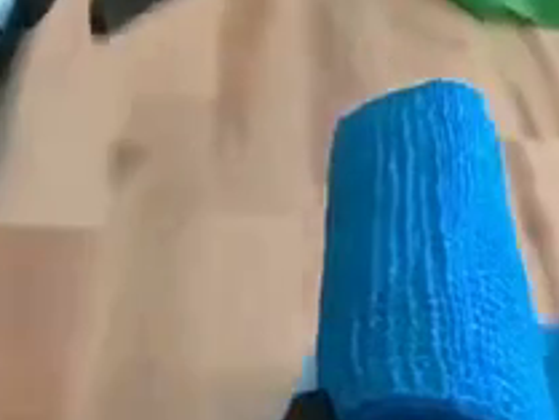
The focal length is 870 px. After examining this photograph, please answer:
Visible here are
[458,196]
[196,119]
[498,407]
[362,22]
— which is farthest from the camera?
[362,22]

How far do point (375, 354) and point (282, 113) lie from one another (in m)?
0.322

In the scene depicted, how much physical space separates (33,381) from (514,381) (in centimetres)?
22.4

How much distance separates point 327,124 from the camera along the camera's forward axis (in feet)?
1.351

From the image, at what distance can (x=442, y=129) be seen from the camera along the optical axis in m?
0.145

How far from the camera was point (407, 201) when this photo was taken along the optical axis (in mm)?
127

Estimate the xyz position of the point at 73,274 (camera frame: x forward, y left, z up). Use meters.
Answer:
(0.328, 0.078, -0.025)

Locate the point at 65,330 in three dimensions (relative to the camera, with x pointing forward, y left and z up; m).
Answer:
(0.307, 0.077, -0.044)

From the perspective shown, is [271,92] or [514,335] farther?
[271,92]

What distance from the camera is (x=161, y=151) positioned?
388 mm

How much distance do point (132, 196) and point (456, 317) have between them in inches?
10.75

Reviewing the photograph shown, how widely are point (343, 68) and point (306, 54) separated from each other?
21mm

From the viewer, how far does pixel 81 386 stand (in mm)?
289

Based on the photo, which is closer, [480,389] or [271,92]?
[480,389]

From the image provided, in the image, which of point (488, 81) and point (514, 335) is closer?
point (514, 335)

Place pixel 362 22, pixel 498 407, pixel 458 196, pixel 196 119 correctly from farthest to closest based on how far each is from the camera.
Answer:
pixel 362 22, pixel 196 119, pixel 458 196, pixel 498 407

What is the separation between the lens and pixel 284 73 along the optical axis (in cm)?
44.1

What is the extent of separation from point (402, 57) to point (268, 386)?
8.98 inches

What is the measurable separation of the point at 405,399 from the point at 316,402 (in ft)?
0.040

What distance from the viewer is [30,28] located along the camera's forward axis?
1.500 feet

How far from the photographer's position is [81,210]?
35.6cm

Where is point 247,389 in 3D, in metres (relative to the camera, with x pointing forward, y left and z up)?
(0.293, 0.011, -0.062)

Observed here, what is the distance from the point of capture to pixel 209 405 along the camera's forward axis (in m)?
0.286
